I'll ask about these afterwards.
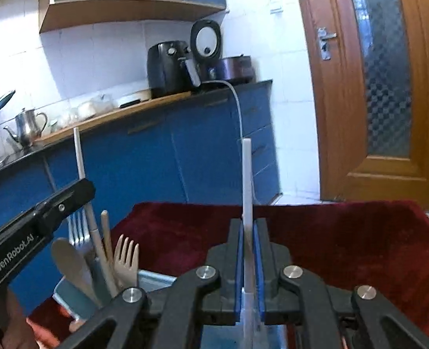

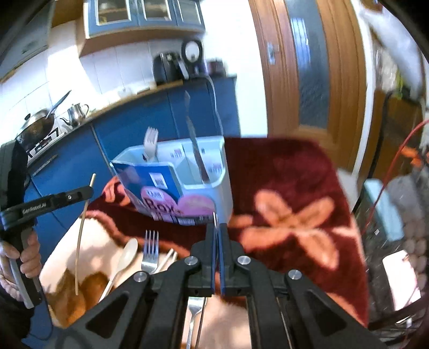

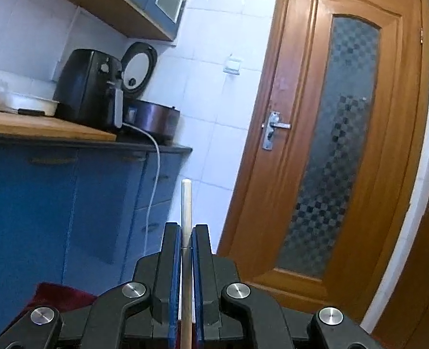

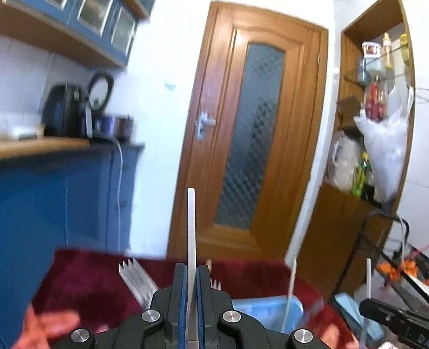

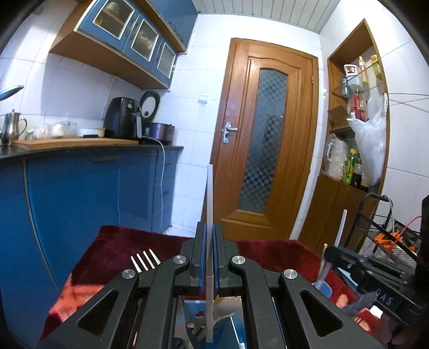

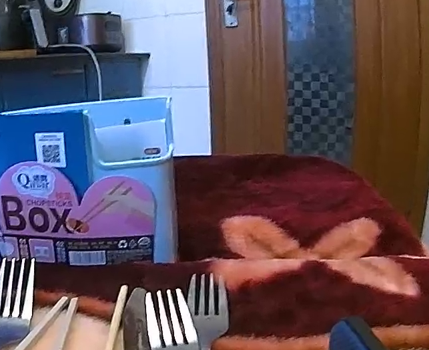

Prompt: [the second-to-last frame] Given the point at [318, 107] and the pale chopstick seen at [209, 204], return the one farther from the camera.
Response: The point at [318, 107]

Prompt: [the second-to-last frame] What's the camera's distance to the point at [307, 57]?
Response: 1.029 m

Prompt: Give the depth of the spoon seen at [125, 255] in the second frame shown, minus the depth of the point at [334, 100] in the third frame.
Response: -1.068 m

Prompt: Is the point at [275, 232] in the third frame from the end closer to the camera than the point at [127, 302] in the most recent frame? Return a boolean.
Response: False

